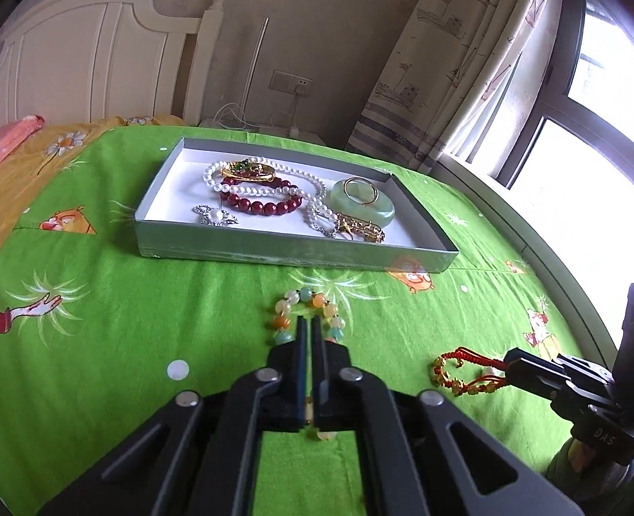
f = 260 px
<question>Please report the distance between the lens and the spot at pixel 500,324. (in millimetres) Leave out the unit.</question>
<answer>231</answer>
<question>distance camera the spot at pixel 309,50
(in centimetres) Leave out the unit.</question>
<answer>79.9</answer>
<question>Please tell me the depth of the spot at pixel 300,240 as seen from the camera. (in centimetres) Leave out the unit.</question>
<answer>17.6</answer>
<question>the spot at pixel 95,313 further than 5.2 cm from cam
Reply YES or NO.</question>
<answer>YES</answer>
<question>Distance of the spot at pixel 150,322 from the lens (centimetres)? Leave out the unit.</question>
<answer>12.5</answer>
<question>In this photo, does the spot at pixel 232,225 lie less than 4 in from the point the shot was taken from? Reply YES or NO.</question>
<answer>NO</answer>
